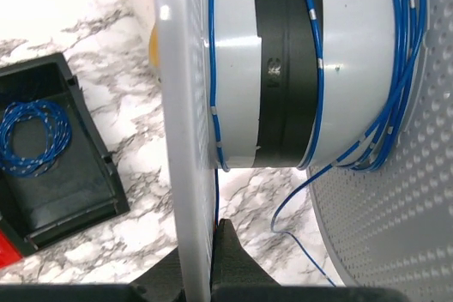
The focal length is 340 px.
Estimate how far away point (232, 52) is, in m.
0.097
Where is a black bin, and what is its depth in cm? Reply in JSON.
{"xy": [44, 208], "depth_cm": 38.8}
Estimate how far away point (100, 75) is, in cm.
43.3
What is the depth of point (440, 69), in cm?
8.8
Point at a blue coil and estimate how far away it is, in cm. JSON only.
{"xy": [21, 166], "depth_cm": 38.4}
